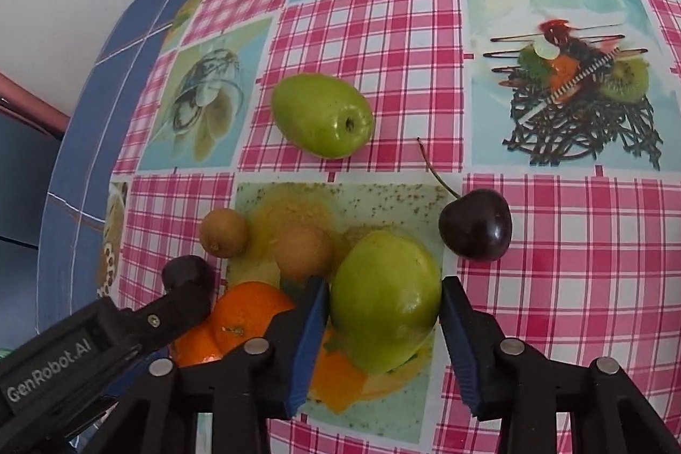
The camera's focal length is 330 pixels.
**Question:** The green apple at (319, 111): how wide?
a) 3.4 centimeters
b) 6.4 centimeters
c) 1.8 centimeters
**Answer:** a

**Question:** Depth reading at the green fruit at (387, 288)?
a) 27.6 centimeters
b) 10.1 centimeters
c) 16.7 centimeters
d) 6.1 centimeters
**Answer:** b

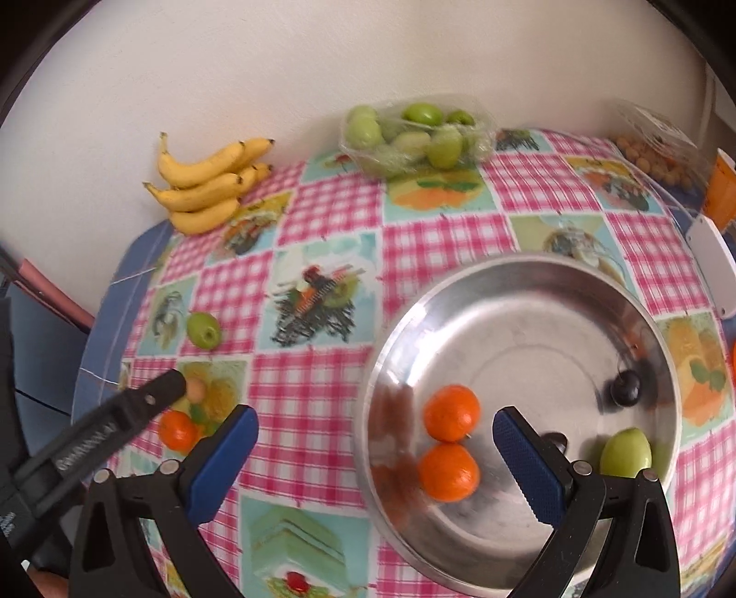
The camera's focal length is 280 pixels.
**Question:** The tangerine at (451, 414): how wide?
a) 1.8 centimeters
b) 3.6 centimeters
**Answer:** b

**Question:** Depth reading at the steel bowl?
a) 12.7 centimeters
b) 19.0 centimeters
c) 8.6 centimeters
d) 28.2 centimeters
**Answer:** b

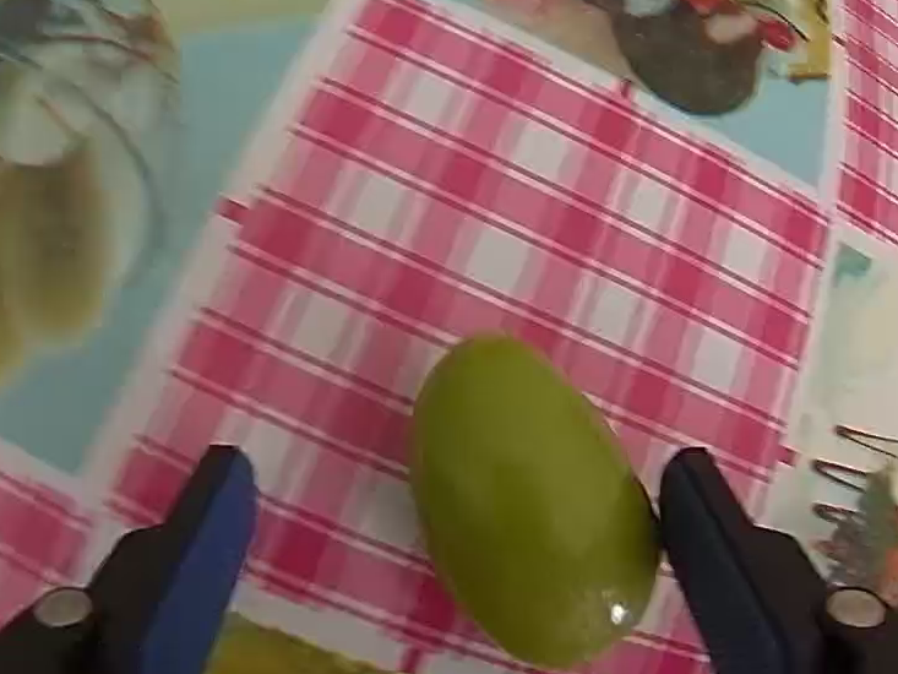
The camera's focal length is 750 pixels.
**Question:** The green fruit at (532, 506): how wide?
a) 6.5 centimeters
b) 1.8 centimeters
c) 3.4 centimeters
**Answer:** c

**Question:** Depth reading at the green fruit at (532, 506)?
a) 4.2 centimeters
b) 10.5 centimeters
c) 6.7 centimeters
d) 16.7 centimeters
**Answer:** b

